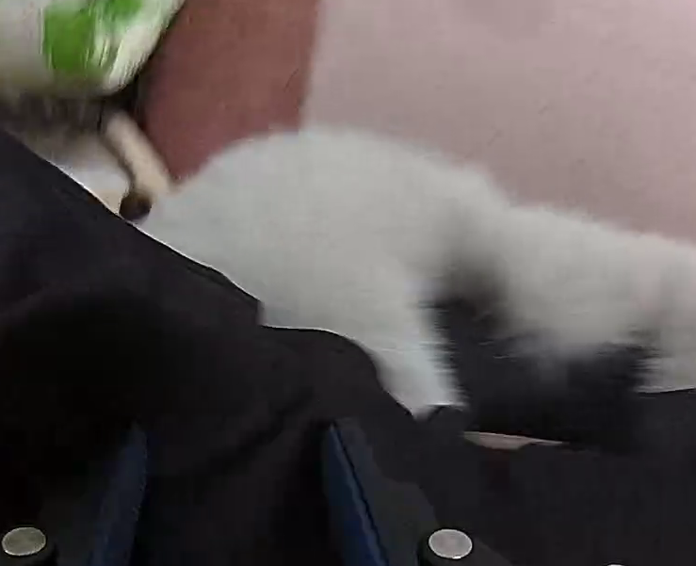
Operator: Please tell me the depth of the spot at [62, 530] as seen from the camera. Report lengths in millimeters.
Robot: 70 mm
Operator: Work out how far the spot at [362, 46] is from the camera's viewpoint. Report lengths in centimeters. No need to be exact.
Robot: 27 cm
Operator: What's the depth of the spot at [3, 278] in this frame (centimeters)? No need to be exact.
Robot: 11 cm
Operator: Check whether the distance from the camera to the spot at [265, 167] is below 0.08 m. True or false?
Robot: false
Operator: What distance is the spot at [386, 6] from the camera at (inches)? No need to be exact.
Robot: 11 in
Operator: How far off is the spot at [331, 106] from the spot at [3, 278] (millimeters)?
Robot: 206 mm
